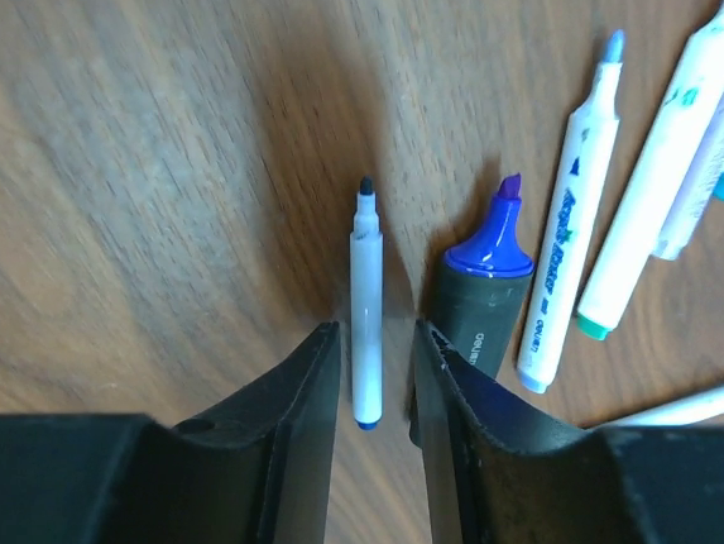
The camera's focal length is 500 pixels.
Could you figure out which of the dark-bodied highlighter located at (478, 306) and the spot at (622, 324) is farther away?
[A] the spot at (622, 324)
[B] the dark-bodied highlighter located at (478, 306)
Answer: A
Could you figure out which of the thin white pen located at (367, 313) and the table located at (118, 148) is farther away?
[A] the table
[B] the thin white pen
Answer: B
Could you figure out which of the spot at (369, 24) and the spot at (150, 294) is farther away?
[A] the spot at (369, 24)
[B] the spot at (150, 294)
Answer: B
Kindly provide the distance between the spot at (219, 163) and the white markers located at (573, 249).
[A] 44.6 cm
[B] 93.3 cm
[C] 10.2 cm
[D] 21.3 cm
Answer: C
